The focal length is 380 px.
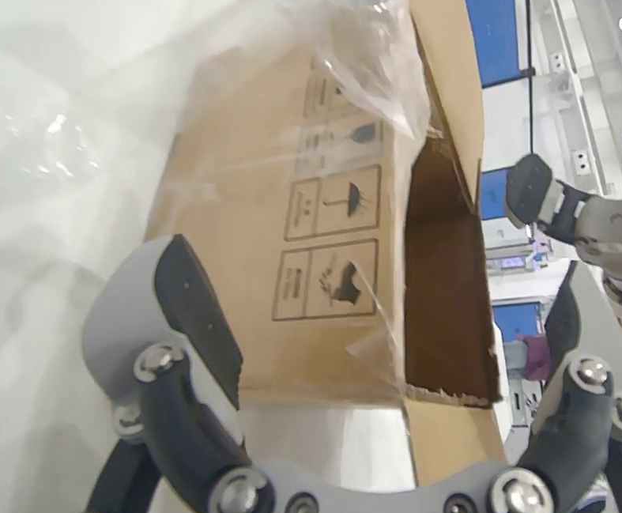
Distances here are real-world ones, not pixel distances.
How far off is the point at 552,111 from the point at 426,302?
21.060ft

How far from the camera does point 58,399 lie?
0.20 m

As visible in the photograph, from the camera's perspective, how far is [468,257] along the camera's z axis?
423 millimetres

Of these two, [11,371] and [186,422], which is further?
[11,371]

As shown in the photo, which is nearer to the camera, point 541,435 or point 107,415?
point 541,435

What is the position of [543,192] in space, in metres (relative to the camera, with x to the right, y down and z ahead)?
(0.182, -0.051, 0.270)

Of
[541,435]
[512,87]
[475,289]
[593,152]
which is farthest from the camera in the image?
[593,152]

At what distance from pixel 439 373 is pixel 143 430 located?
372mm

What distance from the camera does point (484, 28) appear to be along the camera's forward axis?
2409 mm

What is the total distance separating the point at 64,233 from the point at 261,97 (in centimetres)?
12.6

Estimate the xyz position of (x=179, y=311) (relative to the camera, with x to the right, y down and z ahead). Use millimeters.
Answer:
(-31, 13, 98)

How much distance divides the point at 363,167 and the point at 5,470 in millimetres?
199

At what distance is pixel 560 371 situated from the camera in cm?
7.6

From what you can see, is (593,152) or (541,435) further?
(593,152)

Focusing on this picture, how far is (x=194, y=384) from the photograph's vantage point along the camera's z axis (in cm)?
8.4

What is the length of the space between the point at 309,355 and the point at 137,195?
156 millimetres

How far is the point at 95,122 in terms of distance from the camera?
0.735ft

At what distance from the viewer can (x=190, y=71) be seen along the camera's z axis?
288 mm

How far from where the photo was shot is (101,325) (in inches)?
3.62

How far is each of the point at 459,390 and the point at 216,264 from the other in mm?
302

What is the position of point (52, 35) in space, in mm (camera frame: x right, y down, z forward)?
(-133, -113, 208)

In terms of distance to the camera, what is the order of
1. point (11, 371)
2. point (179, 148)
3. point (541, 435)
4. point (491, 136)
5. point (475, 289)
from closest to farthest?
1. point (541, 435)
2. point (11, 371)
3. point (179, 148)
4. point (475, 289)
5. point (491, 136)

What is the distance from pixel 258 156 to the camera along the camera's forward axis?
0.682ft
